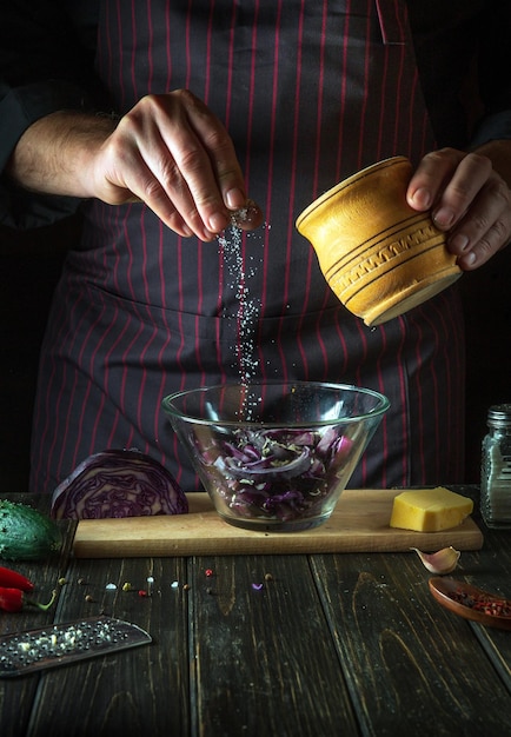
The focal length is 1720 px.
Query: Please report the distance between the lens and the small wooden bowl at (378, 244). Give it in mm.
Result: ~1415 mm
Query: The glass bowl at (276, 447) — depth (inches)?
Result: ~58 in
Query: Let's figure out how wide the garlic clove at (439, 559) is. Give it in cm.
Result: ~2 cm
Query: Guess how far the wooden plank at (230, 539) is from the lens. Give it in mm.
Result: ~1452 mm
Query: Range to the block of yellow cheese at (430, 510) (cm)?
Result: ~147 cm
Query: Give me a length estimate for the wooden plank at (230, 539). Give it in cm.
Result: ~34 cm
